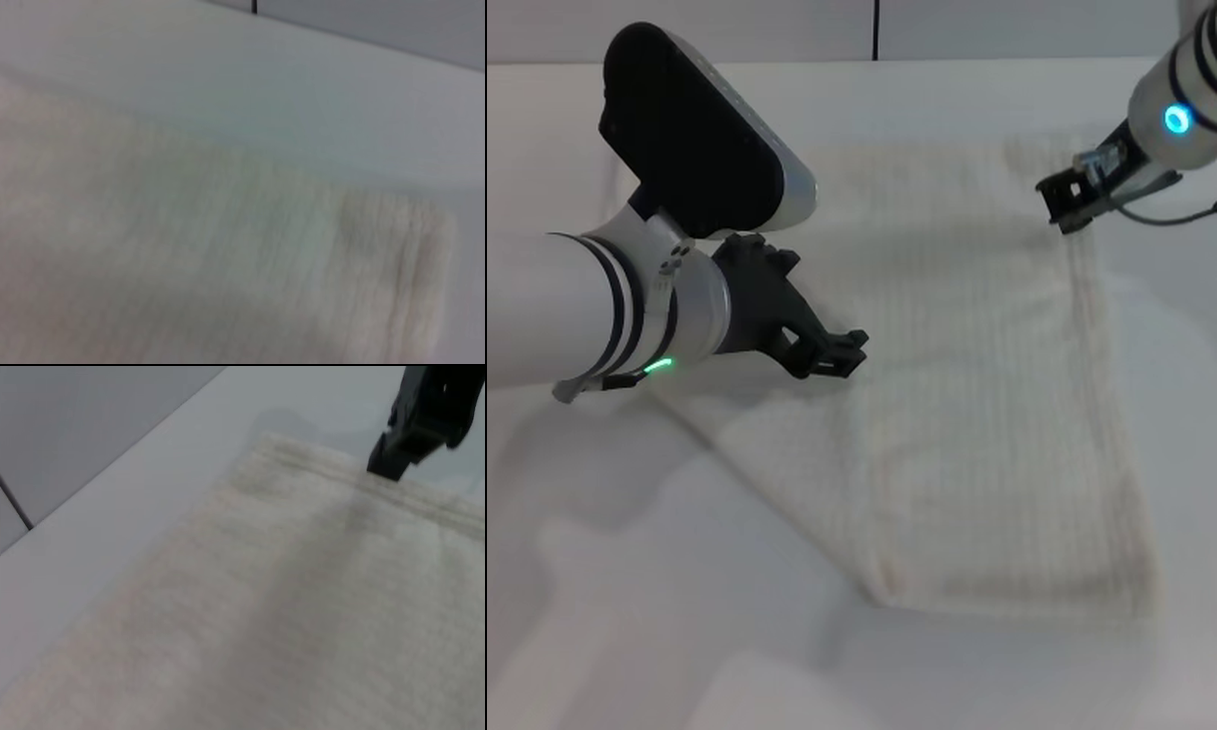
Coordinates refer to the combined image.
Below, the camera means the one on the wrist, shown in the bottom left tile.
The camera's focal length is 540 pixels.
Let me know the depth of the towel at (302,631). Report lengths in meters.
About 0.289 m from the camera.
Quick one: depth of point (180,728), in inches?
It's about 10.3 in away.
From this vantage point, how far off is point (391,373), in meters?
Its depth is about 0.434 m.
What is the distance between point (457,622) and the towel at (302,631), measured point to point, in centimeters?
Close to 7.7 cm.
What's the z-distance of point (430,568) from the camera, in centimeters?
About 30.3 cm.
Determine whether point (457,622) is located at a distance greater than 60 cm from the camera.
No
